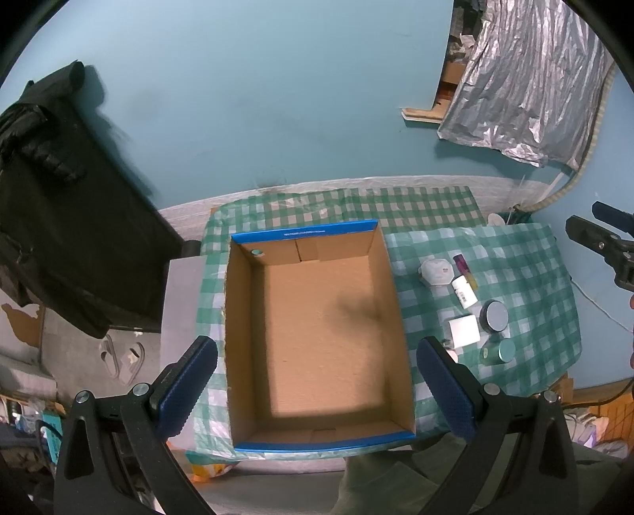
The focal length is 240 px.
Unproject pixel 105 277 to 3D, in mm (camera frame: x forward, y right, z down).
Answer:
(565, -671, 34)

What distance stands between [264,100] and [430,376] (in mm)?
729

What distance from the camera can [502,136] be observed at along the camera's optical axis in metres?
0.595

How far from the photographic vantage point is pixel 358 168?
0.851 meters

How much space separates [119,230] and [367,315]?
2.754ft

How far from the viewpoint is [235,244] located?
36.3 centimetres

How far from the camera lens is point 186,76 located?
433 millimetres

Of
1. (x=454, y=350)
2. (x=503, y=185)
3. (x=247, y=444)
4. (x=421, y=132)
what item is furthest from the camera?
(x=503, y=185)

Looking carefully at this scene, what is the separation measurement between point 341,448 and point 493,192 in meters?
1.308

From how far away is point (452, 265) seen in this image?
1.398 ft

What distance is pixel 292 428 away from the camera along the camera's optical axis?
0.325 m

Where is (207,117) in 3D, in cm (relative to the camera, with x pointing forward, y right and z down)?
(57.6, -32.3, -44.7)

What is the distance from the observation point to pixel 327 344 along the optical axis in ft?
1.256

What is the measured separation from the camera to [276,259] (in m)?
0.426

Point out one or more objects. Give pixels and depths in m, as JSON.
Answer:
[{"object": "dark round tin", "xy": [494, 316], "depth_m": 0.349}, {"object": "green jar", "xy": [497, 353], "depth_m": 0.295}, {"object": "white pill bottle", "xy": [464, 292], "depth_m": 0.375}, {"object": "octagonal white tin", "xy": [436, 272], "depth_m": 0.403}, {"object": "white charger block", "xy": [464, 332], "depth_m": 0.345}, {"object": "lighter", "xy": [464, 268], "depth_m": 0.412}]

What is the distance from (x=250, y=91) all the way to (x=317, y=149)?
31.1cm

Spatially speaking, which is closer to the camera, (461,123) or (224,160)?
(461,123)

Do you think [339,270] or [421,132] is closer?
[339,270]
